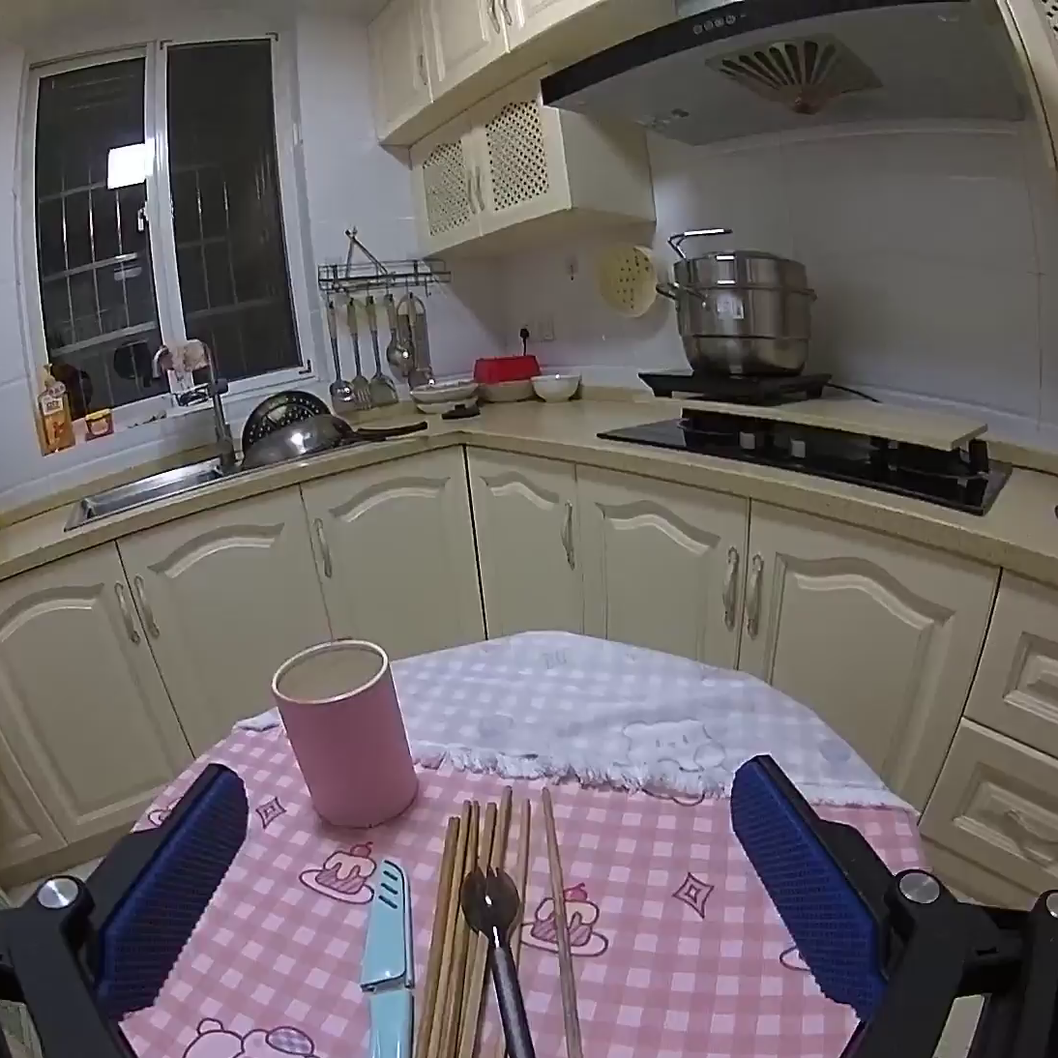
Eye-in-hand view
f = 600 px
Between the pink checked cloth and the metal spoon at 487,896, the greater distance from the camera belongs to the metal spoon.
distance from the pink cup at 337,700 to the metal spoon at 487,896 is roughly 14.7 centimeters
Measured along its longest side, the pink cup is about 13.5 centimeters.
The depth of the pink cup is 35.1 centimeters.
